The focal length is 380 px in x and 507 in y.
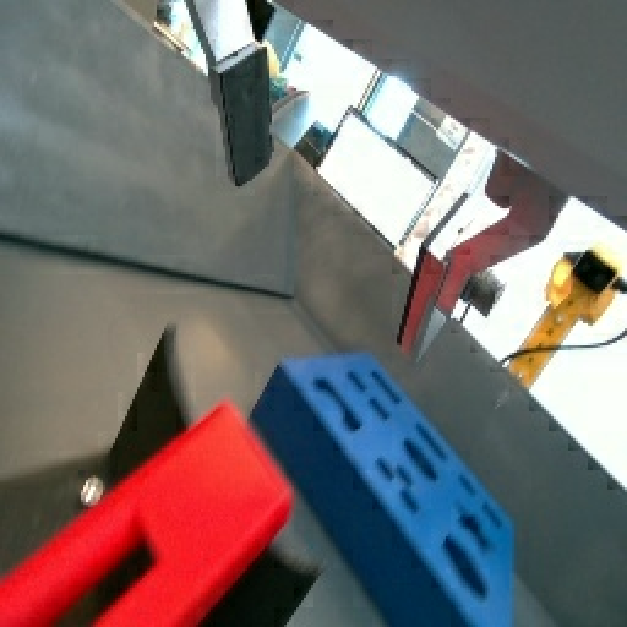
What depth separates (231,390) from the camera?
352 millimetres

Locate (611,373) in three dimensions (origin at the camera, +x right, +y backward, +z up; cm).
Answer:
(186.3, -231.3, -27.5)

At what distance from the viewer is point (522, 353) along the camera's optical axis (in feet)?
1.829

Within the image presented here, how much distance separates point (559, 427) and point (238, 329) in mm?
423

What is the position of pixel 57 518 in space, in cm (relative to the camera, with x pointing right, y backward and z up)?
(-11.6, -17.6, -7.2)

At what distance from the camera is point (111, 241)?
359 millimetres

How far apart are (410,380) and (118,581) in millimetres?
455

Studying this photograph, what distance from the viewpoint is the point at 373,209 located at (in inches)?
91.48

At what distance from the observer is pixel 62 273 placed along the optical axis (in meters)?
0.307

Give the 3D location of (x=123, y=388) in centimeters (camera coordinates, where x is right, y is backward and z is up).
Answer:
(-12.9, -26.8, -4.0)

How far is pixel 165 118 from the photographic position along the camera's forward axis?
1.416 ft

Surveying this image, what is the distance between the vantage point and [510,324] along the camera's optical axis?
2.521m

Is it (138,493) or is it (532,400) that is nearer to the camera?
(138,493)

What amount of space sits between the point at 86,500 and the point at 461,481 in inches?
15.28

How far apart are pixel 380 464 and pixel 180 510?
215mm

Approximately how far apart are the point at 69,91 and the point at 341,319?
16.25 inches

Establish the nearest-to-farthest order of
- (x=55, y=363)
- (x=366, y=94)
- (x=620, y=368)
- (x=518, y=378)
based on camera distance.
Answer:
(x=55, y=363) < (x=518, y=378) < (x=620, y=368) < (x=366, y=94)

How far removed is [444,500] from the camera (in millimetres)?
357

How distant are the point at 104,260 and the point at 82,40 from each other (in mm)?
155

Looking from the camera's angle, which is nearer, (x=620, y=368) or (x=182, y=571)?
(x=182, y=571)

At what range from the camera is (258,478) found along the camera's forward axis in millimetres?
164

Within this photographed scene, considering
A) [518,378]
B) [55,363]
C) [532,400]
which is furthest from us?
[518,378]
